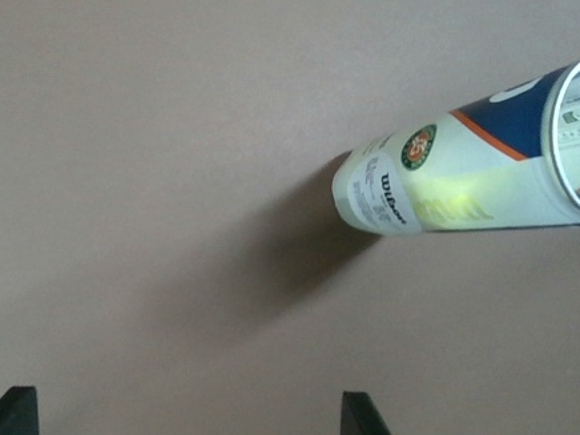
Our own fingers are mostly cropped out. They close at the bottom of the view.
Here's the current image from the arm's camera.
In the eye-in-hand camera, the up/down gap between the gripper's aim and the can near <542, 153> is 8.7 cm up.
For the fingertips to be even with the can near <542, 153>, the arm must advance 5.6 cm.
In the left-right direction, the can near <542, 153> is displaced from the claw by 14.3 cm right.
